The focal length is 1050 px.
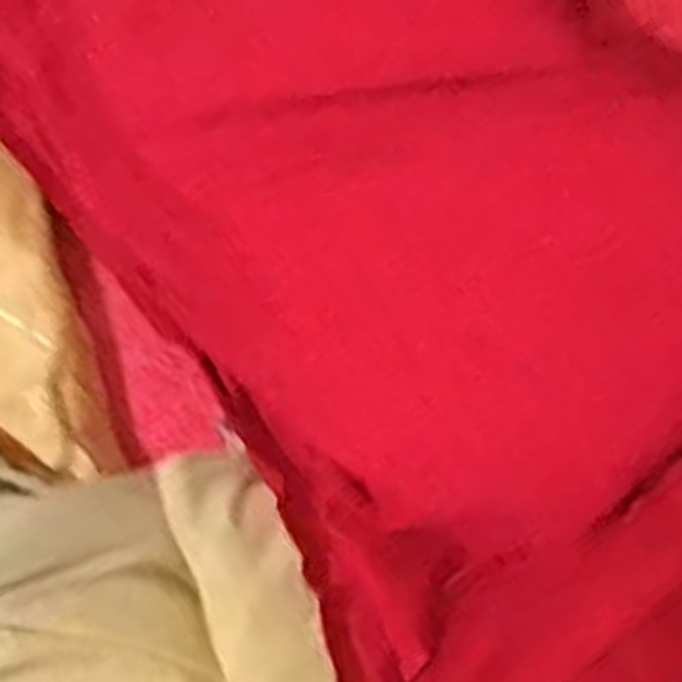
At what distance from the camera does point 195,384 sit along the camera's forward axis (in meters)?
0.76

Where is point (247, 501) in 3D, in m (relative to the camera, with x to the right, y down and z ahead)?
(-0.055, 0.098, 0.697)

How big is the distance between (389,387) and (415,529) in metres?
0.10

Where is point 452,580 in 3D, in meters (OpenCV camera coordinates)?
(0.067, 0.136, 0.628)

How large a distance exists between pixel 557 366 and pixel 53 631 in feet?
1.12

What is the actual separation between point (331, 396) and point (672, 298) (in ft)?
0.76

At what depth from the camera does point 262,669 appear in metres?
0.69

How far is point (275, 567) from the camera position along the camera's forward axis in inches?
27.22

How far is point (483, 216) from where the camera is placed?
2.311 feet

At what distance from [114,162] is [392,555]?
33.6 cm

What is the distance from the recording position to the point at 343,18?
719mm

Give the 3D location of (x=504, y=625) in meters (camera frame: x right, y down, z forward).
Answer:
(0.096, 0.160, 0.618)

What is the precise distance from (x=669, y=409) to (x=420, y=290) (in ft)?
0.59

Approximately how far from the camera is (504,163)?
699mm

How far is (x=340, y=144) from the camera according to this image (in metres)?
0.72

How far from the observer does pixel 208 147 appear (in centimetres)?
73.5

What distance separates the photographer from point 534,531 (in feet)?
2.12

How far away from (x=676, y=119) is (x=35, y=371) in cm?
45.7
